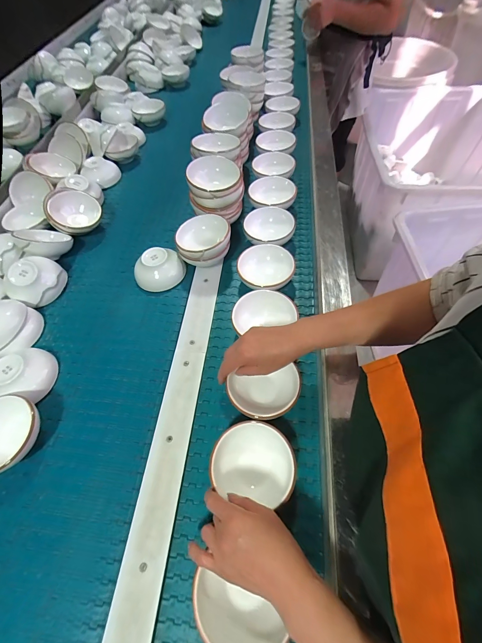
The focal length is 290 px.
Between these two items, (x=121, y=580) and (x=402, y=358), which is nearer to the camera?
(x=402, y=358)

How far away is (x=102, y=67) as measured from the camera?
1183 mm

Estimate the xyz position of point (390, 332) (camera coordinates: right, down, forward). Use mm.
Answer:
(196, 14, 376)

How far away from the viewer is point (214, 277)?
23.38 inches

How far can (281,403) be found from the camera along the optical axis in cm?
43.4

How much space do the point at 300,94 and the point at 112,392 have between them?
3.406 ft

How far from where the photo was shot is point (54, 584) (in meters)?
0.35

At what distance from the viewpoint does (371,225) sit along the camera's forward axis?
50.27 inches

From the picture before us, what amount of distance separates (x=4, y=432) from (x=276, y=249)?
1.806ft

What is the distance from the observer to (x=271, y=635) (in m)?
0.30

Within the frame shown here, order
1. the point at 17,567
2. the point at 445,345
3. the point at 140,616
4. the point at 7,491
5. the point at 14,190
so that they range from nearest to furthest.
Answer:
the point at 445,345
the point at 140,616
the point at 17,567
the point at 7,491
the point at 14,190

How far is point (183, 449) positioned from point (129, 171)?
2.522 feet

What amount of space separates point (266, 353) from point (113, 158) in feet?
2.52

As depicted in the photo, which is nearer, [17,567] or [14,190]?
[17,567]

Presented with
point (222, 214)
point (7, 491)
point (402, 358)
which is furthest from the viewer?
point (222, 214)

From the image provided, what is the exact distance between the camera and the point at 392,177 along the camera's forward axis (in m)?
1.53

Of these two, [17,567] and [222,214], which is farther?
[222,214]

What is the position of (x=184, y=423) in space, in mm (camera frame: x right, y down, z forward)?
(-88, 158, 444)

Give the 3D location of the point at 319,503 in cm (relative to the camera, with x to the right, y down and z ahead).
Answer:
(10.3, 24.0, 37.9)

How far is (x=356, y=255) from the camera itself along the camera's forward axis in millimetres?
1594

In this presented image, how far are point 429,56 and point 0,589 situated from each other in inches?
97.73

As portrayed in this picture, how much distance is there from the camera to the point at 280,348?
392 mm

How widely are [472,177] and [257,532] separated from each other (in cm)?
195.3
